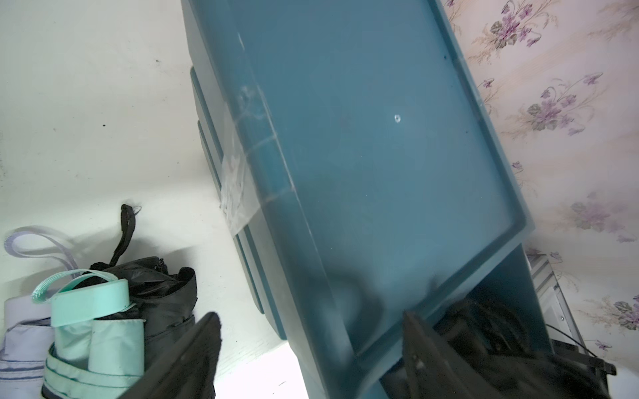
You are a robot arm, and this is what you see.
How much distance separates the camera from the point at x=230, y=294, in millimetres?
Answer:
284 millimetres
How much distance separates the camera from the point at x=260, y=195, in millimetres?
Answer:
97 millimetres
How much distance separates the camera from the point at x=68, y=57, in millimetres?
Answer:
265 millimetres
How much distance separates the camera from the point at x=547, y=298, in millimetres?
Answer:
558 millimetres
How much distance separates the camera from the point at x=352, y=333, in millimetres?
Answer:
101 millimetres
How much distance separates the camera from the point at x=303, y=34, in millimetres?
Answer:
121 millimetres
